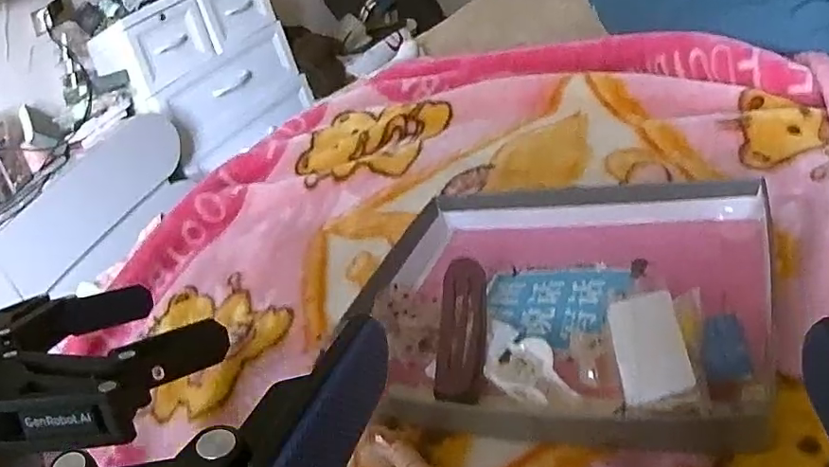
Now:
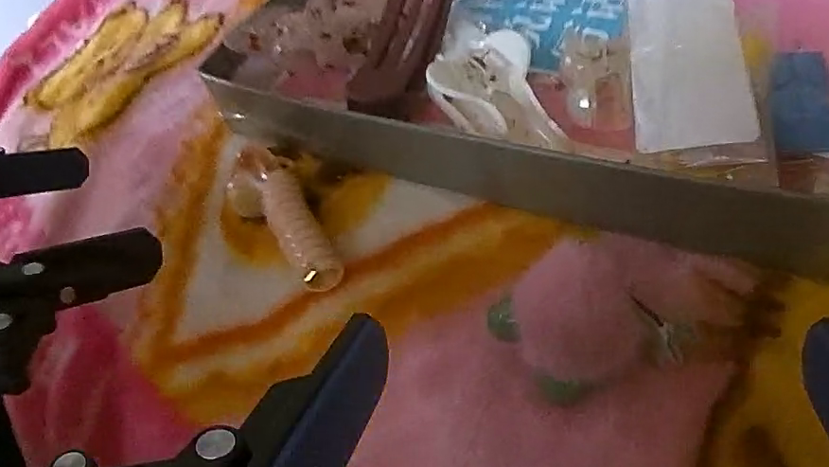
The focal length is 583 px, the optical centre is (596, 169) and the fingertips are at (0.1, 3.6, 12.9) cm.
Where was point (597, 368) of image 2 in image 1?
out of view
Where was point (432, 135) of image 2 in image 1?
[498, 412]
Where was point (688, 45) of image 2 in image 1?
[647, 335]
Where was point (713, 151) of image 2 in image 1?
[671, 397]
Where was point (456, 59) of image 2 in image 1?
[499, 353]
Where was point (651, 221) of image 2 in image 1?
[643, 440]
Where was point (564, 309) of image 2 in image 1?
out of view
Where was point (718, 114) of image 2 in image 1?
[671, 375]
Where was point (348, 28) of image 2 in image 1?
[416, 335]
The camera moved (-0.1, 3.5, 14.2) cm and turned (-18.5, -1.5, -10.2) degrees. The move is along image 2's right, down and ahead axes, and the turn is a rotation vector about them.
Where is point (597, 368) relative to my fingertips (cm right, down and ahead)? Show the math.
Same point in image 1: out of view, so can't triangulate
Estimated depth ≈ 15.8 cm
Right of the camera ≈ 0.0 cm
Down from the camera ≈ 5.6 cm
Offset = (right, down, depth) − fingertips = (0.0, 5.6, 15.8) − (0.1, 3.6, 12.9) = (-0.1, 2.0, 2.9) cm
Between the fingers? no
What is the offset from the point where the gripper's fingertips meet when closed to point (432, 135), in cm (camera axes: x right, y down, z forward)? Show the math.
Same point in image 1: (498, 412)
Lens distortion: too large to triangulate
Estimated depth ≈ 19.7 cm
Right of the camera ≈ -5.7 cm
Down from the camera ≈ -1.2 cm
Offset = (right, down, depth) − fingertips = (-5.7, -1.2, 19.7) − (0.1, 3.6, 12.9) = (-5.8, -4.8, 6.8) cm
Between the fingers? no
